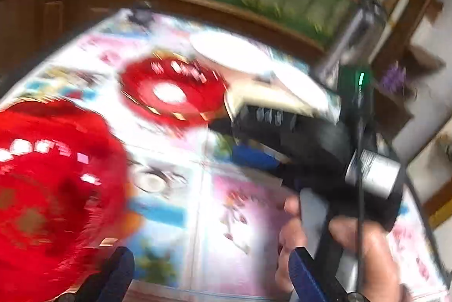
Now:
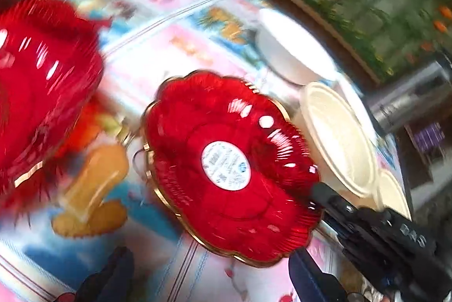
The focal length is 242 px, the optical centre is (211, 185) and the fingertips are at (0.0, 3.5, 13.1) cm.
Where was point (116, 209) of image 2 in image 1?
[132, 218]
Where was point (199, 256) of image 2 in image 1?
[202, 230]
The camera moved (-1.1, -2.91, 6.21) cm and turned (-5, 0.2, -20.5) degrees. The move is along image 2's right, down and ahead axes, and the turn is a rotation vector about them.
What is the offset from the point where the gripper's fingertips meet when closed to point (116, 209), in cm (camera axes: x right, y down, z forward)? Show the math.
Same point in image 1: (132, 218)
Lens distortion: small
Without the rotation = (132, 218) rotated by (5, -0.2, 20.5) degrees = (128, 167)
Parallax in y = 167 - 209 = -42 px
Pixels from centre = 167 - 185 = -18 px
Depth = (focal length · move down - pixels from centre · move ahead) / parallax = (242 · (-2.91) - (-18) · 6.21) / (-42) = (-704.22 - (-111.78)) / (-42) = -592.44 / (-42) = 14.1 cm
Right of the camera ≈ -5.9 cm
Down from the camera ≈ 1.5 cm
From the fingertips = (right, down, depth) - fingertips = (-5.9, 1.5, 14.1) - (0.0, 3.5, 13.1) = (-5.9, -2.0, 1.0) cm
Would closing now pinch that exact spot? no
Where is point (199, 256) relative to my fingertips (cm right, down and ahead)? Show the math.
Same point in image 1: (202, 230)
Lens distortion: small
Without the rotation = (202, 230) rotated by (5, -0.2, 20.5) degrees = (190, 203)
Parallax in y = 203 - 256 = -53 px
Pixels from centre = 203 - 185 = 18 px
Depth = (focal length · move down - pixels from centre · move ahead) / parallax = (242 · (-2.91) - 18 · 6.21) / (-53) = (-704.22 - 111.78) / (-53) = -816 / (-53) = 15.4 cm
Right of the camera ≈ -0.8 cm
Down from the camera ≈ 4.7 cm
From the fingertips = (right, down, depth) - fingertips = (-0.8, 4.7, 15.4) - (0.0, 3.5, 13.1) = (-0.8, 1.2, 2.3) cm
Would closing now pinch that exact spot? no
